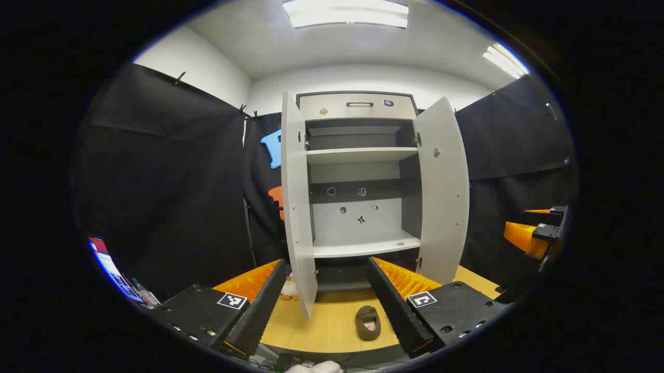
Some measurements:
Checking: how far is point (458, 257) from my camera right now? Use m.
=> ~0.338 m.
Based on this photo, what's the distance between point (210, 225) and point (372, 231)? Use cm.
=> ~92.1 cm.
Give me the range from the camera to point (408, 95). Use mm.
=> ~605 mm.
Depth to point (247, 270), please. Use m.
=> ~0.965 m.
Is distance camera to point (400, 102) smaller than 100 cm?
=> Yep.
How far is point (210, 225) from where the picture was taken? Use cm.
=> ~73.2 cm.
